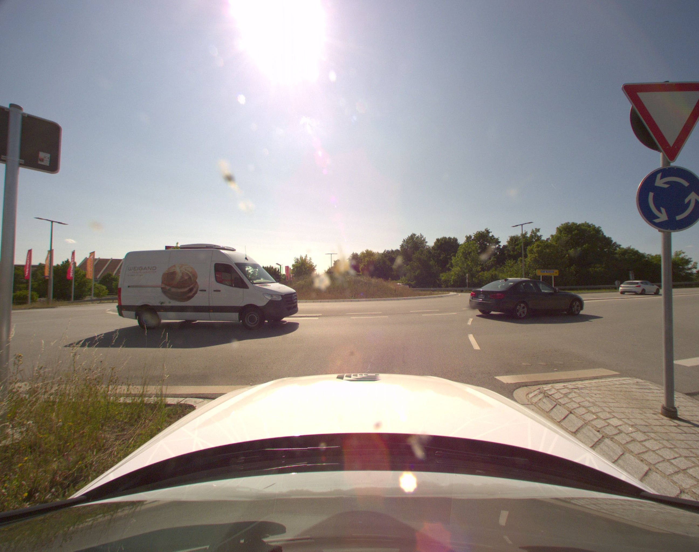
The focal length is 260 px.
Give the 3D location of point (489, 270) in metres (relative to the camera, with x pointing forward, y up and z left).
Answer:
(56.59, 0.85, -29.30)

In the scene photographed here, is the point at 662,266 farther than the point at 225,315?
Yes

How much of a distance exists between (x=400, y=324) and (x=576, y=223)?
62.3 m

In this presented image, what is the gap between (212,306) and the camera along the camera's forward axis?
26.7 feet

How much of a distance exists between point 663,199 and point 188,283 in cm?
1010

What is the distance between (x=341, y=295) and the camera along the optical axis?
75.0ft

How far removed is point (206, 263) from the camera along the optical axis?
8318 millimetres

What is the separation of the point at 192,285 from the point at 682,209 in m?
10.1

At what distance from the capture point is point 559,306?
9.82m

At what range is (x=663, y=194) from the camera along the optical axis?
7.98 feet

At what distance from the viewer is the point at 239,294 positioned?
803cm

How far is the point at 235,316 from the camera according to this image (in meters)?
8.06

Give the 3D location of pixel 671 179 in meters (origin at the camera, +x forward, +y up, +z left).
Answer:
(2.43, 0.87, -2.94)

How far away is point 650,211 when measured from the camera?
243 centimetres

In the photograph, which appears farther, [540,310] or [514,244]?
[514,244]

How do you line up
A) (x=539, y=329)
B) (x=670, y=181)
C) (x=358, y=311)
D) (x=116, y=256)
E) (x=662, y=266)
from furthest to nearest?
(x=662, y=266), (x=358, y=311), (x=116, y=256), (x=539, y=329), (x=670, y=181)

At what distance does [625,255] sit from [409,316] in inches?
2497

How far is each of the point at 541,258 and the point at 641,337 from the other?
45500mm

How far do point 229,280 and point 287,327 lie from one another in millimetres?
2279

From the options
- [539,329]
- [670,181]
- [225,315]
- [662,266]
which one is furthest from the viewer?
[662,266]

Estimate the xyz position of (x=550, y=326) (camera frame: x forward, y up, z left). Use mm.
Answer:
(7667, -1511, -5732)

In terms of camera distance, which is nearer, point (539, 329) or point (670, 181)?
point (670, 181)

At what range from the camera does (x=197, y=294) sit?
8251 mm
